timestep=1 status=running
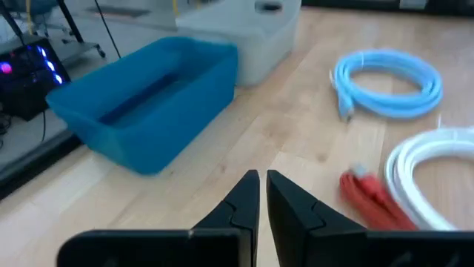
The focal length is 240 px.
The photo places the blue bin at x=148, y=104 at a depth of 0.329m.
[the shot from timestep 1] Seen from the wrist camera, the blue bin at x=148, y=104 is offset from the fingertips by 0.135m to the left.
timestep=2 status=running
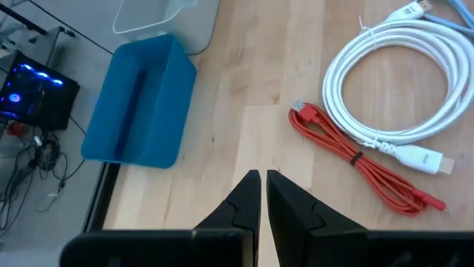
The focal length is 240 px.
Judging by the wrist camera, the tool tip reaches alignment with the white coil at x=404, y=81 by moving up.
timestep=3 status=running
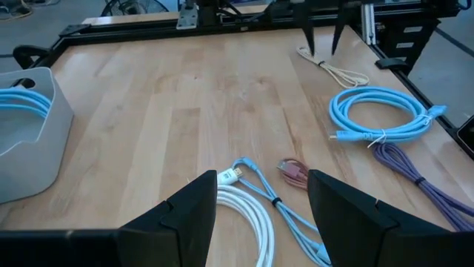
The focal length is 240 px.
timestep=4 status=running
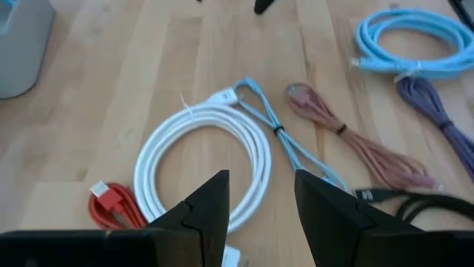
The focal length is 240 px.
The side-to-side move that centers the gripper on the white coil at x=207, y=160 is 0.042m to the left.
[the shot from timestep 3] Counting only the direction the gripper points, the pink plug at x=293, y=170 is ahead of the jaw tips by 0.182m.
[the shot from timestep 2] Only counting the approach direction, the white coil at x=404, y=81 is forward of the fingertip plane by 0.155m.
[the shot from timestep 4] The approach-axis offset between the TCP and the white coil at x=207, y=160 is 0.126m.
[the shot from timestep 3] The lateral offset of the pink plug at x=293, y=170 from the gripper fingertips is 0.060m to the right.
